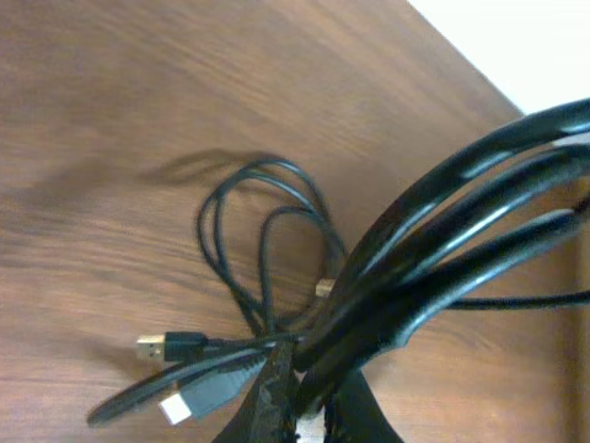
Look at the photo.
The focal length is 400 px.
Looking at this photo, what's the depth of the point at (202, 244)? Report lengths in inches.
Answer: ~12.3 in
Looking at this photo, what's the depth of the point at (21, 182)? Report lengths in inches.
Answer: ~9.8 in
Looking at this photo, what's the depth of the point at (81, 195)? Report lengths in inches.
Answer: ~10.6 in
